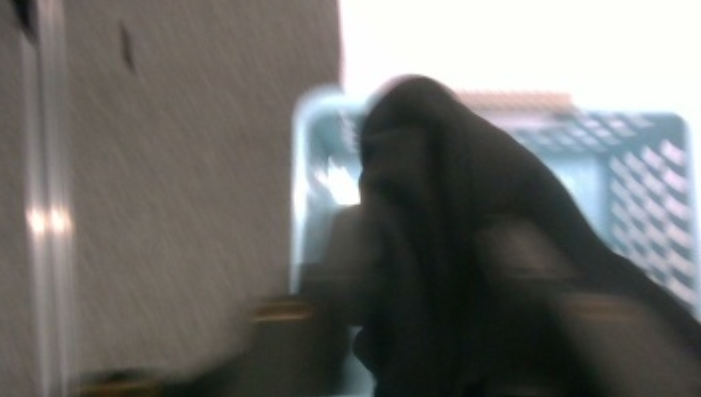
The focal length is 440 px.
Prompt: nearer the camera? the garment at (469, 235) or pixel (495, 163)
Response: The garment at (469, 235)

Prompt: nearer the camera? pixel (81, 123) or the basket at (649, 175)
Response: The basket at (649, 175)

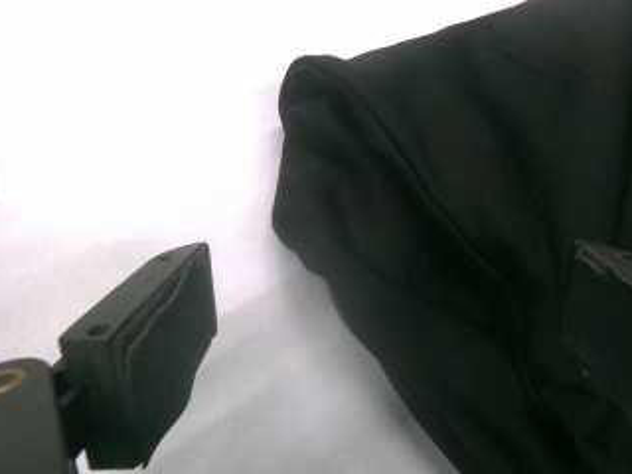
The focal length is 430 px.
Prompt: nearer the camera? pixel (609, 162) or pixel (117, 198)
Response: Pixel (117, 198)

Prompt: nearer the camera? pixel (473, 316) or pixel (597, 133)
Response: Pixel (473, 316)

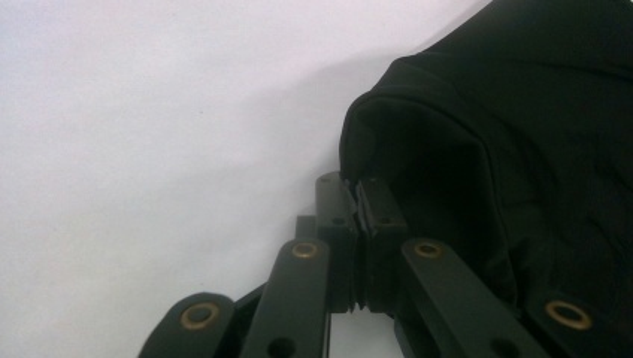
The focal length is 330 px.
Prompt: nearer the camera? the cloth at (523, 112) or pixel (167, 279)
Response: Pixel (167, 279)

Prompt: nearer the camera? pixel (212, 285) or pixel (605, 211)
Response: Pixel (212, 285)

